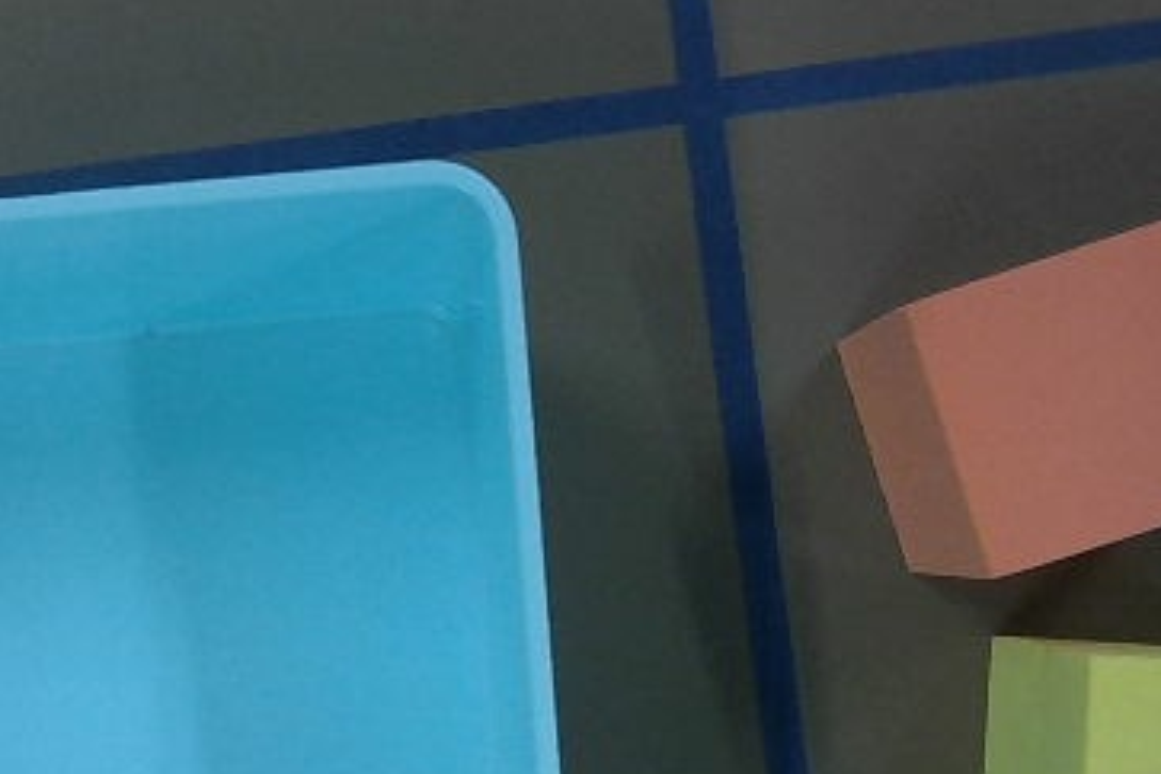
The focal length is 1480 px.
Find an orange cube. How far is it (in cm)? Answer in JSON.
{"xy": [1057, 407], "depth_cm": 30.9}
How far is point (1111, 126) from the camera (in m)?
0.36
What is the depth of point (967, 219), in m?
0.36
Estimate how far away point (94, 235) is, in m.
0.29
